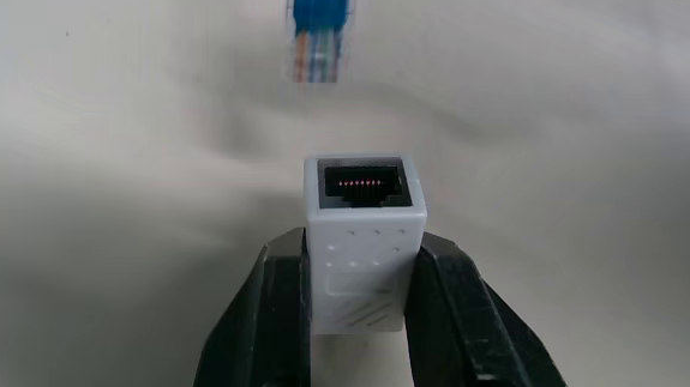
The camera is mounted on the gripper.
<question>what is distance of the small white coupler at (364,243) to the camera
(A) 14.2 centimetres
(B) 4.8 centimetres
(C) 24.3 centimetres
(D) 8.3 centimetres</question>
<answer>(D)</answer>
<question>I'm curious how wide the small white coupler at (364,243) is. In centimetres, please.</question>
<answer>2.0 centimetres.</answer>
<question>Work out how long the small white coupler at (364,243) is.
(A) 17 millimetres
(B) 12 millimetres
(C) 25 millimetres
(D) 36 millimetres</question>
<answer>(D)</answer>
